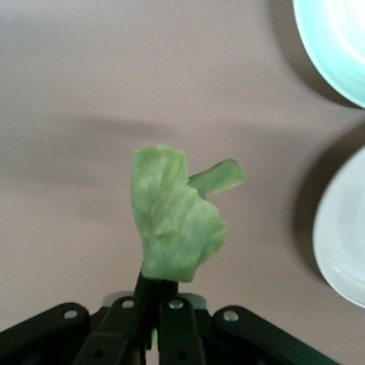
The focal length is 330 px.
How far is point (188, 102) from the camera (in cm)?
27.1
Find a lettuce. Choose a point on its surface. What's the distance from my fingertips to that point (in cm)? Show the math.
Where the fingertips would meet: at (160, 289), depth ~ 16.4 cm
Lettuce: at (174, 222), depth ~ 13.7 cm
Ahead = object depth - fingertip depth = 13.7 - 16.4 = -2.7 cm
Right of the fingertips ~ 0.8 cm
Down from the fingertips ~ -3.9 cm
Total distance = sqrt(ahead**2 + right**2 + down**2) = sqrt((-2.7)**2 + 0.8**2 + (-3.9)**2) = 4.8 cm
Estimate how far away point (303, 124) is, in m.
0.274
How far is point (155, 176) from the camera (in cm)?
14.6
